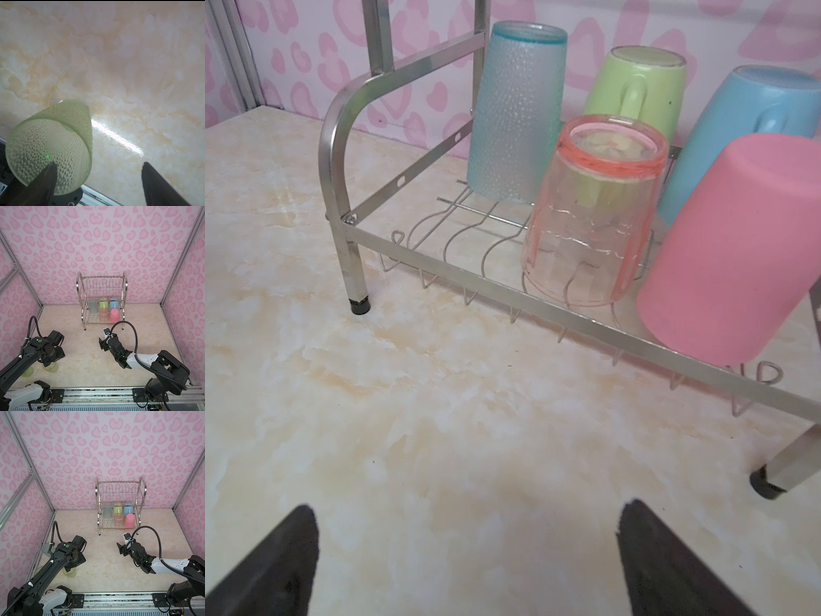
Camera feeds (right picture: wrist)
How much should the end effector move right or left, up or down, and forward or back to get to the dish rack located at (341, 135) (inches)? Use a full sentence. The three-part move needed to put the fingertips on the dish rack located at (341, 135) is 3.0 in left, 3.1 in up and 7.7 in forward.
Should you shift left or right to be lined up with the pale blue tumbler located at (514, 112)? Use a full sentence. In the photo, the pale blue tumbler located at (514, 112) is found to the right of the gripper.
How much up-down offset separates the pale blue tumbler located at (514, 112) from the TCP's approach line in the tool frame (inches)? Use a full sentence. Seen from the wrist camera, the pale blue tumbler located at (514, 112) sits off the gripper axis vertically, at 3.6 in up.
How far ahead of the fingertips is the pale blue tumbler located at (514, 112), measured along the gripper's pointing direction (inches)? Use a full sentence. The forward offset of the pale blue tumbler located at (514, 112) from the gripper's fingertips along the approach axis is 10.2 in.
